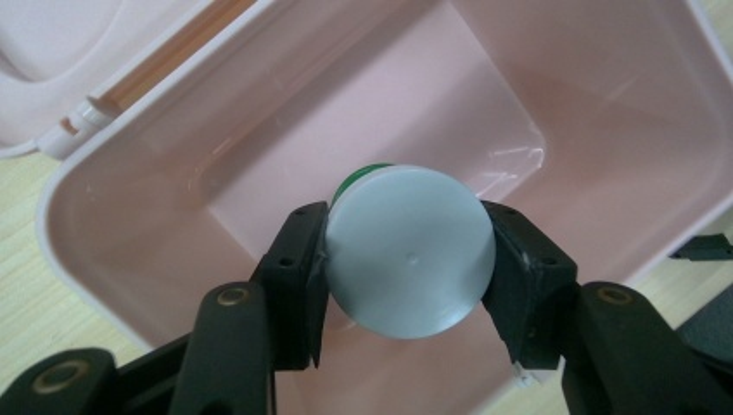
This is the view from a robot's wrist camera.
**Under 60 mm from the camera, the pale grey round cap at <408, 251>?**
No.

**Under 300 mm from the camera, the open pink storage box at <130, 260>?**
Yes.

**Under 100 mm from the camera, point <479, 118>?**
No.

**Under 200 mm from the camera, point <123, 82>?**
Yes.

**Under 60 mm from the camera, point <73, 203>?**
No.

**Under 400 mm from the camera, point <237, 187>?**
Yes.

